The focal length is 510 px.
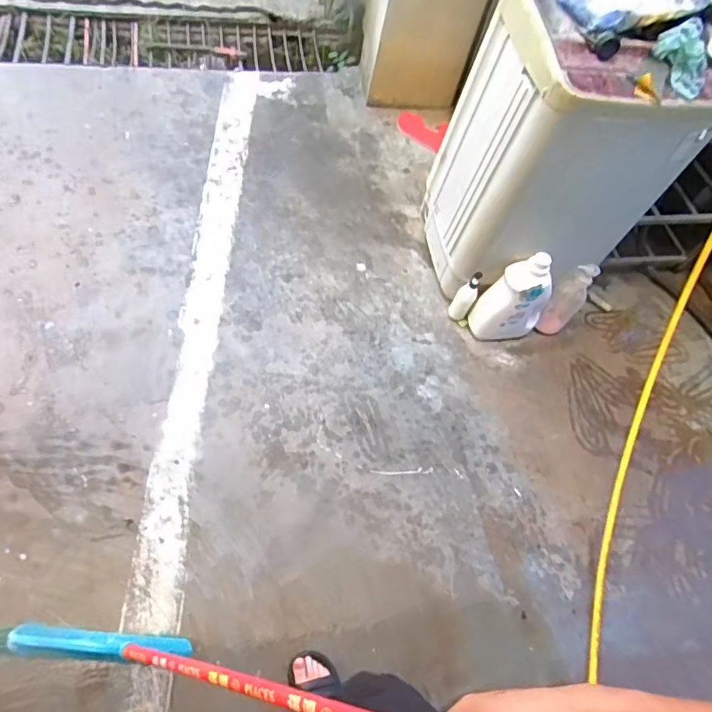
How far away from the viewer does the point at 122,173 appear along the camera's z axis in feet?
6.072

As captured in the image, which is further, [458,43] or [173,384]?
[458,43]

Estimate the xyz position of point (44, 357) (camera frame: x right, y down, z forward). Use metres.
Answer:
(-0.946, 0.006, 1.474)

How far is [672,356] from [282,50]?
7.138 feet

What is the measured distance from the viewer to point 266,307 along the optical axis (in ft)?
5.683

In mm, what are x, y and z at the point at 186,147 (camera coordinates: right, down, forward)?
(-675, -820, 1982)

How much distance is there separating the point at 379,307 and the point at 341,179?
0.625 metres

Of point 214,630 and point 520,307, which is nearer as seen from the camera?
point 214,630

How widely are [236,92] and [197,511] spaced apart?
1751 mm

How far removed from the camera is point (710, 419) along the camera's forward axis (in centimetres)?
183.6

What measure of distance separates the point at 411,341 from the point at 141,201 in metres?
1.095

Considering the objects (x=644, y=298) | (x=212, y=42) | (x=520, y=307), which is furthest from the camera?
(x=212, y=42)

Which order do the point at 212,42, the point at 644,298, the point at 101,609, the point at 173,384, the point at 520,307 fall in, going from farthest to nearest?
the point at 212,42 → the point at 644,298 → the point at 520,307 → the point at 173,384 → the point at 101,609

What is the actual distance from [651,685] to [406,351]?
3.617 feet

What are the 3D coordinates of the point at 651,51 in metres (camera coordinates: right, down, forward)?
(0.694, -0.718, 1.282)

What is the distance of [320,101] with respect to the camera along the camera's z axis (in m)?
2.260

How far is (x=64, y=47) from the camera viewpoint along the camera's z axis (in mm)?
2131

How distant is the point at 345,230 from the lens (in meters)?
1.974

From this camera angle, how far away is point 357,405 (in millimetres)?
1619

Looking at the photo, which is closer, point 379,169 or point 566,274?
point 566,274

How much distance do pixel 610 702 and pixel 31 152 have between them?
2213mm

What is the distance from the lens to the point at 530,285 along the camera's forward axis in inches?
63.77

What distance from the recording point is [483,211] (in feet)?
5.140
